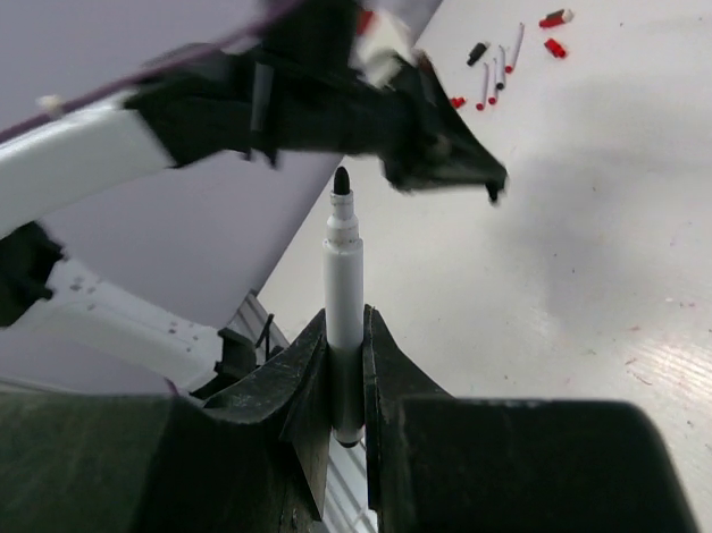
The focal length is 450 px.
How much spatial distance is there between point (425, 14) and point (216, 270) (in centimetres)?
62.6

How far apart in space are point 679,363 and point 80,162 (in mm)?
449

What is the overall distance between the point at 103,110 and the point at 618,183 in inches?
16.94

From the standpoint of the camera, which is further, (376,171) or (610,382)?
(376,171)

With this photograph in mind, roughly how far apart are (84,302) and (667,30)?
2.083 ft

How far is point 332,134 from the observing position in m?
0.33

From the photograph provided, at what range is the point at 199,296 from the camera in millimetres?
826

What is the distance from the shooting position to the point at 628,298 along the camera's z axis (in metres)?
0.36

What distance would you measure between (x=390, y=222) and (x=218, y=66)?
1.259 feet

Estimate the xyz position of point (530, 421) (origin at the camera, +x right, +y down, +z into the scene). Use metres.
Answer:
(0.013, 0.011, 0.033)

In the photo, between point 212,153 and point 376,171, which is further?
point 376,171

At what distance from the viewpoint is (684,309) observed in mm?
331

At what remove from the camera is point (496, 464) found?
0.03 m

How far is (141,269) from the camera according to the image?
76.0 cm

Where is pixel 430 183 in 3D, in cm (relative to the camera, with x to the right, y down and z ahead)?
(6.3, -7.0, 37.3)

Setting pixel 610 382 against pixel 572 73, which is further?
pixel 572 73

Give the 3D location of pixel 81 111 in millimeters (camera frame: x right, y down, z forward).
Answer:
(-186, -105, 303)

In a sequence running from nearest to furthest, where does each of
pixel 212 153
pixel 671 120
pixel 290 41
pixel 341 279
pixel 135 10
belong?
pixel 341 279 < pixel 290 41 < pixel 212 153 < pixel 671 120 < pixel 135 10

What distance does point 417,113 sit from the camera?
1.135 feet

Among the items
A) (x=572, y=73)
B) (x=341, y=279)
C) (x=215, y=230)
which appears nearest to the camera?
(x=341, y=279)

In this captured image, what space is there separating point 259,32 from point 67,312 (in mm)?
305

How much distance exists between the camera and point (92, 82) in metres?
0.64

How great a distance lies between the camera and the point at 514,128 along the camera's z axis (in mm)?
542
